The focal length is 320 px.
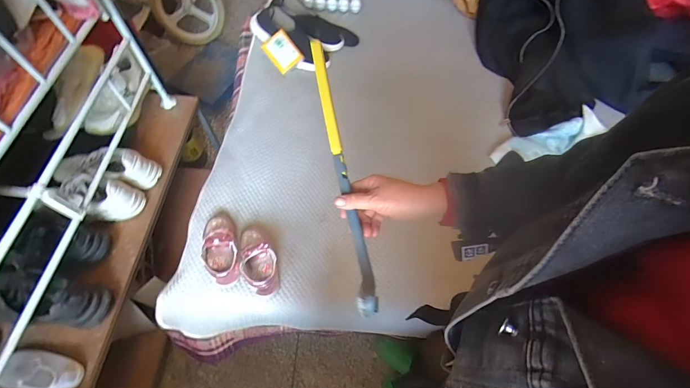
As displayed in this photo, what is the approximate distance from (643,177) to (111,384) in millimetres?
1490

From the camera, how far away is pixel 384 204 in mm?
453

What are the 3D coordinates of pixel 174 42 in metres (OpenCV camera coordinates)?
(-1.246, -1.111, 2.312)

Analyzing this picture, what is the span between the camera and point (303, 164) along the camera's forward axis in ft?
3.108

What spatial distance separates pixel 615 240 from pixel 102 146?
1181 mm

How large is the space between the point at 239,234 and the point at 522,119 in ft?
3.022

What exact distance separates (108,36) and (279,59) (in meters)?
0.484

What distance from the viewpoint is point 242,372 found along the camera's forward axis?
1181mm

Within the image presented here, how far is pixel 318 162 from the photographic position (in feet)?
3.147

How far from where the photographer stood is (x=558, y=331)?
0.178 metres

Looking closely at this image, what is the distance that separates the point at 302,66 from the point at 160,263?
0.999 m

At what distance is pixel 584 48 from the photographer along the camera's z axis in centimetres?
103.9

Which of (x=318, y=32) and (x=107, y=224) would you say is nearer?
(x=107, y=224)

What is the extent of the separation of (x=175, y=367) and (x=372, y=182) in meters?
1.157

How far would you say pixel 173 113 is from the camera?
1.186m

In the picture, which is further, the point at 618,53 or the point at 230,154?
the point at 618,53

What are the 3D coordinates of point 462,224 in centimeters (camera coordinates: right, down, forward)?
(16.7, 4.3, 45.2)

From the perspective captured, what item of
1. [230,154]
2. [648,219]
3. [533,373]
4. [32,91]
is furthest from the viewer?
[230,154]

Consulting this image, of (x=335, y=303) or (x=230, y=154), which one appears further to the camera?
(x=230, y=154)

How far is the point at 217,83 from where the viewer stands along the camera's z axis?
176.0cm

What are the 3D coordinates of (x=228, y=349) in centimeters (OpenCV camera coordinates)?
(-32.4, 43.3, 88.9)

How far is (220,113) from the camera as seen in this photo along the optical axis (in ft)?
6.025

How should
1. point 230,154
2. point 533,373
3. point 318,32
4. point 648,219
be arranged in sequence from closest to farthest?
point 648,219 < point 533,373 < point 230,154 < point 318,32
